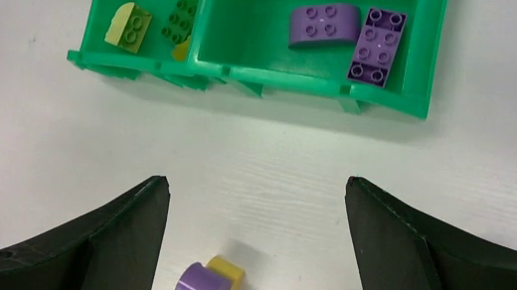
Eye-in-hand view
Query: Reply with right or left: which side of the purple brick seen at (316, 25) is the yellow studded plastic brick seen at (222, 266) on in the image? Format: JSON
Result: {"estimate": "left"}
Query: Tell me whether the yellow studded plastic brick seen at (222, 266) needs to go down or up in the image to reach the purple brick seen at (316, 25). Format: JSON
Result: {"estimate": "up"}
